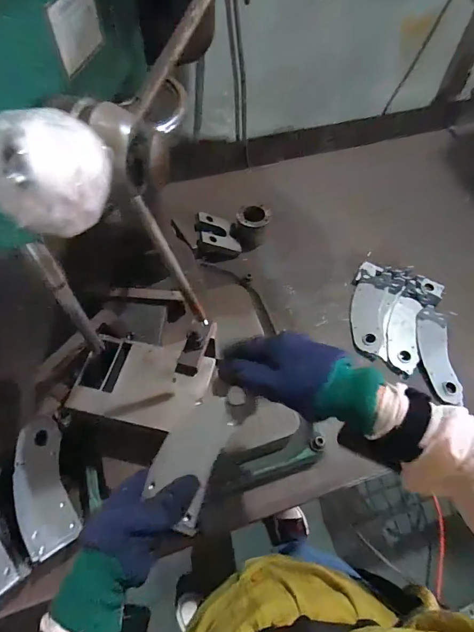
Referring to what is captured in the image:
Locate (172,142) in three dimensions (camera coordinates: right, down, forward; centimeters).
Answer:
(-22.4, -60.0, 129.6)

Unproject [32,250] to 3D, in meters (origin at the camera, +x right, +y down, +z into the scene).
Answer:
(-0.193, -0.062, 0.354)

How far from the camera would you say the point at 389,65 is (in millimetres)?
1301

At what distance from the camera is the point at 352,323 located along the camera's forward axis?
751mm

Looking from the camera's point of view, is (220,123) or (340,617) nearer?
(340,617)

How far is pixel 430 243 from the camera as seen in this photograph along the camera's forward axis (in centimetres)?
101.3

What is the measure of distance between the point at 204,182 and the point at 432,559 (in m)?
1.271

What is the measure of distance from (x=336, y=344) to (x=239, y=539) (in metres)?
0.842

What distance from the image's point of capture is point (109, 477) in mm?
537

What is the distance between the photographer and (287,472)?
59.0cm

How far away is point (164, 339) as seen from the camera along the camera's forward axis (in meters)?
0.628

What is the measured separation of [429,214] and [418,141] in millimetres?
217

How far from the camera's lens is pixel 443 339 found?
28.66 inches

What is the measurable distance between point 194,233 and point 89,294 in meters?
0.280

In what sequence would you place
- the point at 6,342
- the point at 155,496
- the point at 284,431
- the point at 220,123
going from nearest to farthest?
the point at 155,496 → the point at 284,431 → the point at 6,342 → the point at 220,123

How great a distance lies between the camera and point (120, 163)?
270 mm

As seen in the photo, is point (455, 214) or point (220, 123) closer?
point (455, 214)

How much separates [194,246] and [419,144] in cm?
72.5

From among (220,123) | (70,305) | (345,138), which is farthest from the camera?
(345,138)

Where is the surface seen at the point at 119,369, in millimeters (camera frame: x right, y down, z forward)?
(-168, 76, 538)

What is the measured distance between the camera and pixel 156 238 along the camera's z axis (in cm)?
34.6

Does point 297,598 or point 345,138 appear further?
point 345,138

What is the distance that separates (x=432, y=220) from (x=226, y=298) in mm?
671
